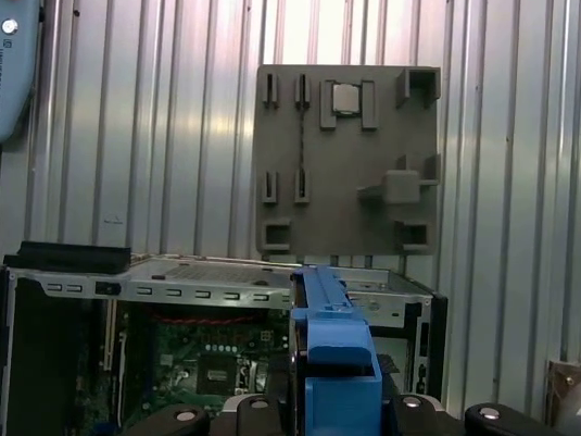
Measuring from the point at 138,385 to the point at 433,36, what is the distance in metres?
0.51

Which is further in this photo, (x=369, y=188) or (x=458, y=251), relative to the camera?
(x=458, y=251)

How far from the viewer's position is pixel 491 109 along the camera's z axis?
498 millimetres

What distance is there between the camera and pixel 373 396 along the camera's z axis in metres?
0.12

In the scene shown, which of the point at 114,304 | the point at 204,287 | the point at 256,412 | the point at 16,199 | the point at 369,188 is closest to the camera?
the point at 256,412

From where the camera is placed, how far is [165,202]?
505mm

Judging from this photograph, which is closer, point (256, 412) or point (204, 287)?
point (256, 412)

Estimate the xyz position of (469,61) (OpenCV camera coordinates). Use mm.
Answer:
(212, -185, 498)

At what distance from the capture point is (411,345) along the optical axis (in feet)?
1.11

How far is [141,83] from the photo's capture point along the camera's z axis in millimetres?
504

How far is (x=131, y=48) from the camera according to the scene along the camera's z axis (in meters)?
0.50

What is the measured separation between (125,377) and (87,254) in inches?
5.35

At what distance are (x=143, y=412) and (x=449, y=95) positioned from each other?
0.50 meters

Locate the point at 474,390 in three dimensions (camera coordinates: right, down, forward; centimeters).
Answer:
(21.5, 20.3, 50.0)

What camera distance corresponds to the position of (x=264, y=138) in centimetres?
49.2

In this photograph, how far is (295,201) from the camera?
470mm

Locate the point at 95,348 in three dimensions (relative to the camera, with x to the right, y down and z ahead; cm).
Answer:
(-21.8, 14.5, 48.4)

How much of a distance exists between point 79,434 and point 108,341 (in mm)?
112

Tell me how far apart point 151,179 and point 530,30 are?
0.48 m

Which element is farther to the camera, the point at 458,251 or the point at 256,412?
the point at 458,251

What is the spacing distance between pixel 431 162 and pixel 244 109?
0.722 ft

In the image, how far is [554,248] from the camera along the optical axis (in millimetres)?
497

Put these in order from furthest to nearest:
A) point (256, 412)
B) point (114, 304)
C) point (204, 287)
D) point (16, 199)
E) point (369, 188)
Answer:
1. point (16, 199)
2. point (114, 304)
3. point (369, 188)
4. point (204, 287)
5. point (256, 412)
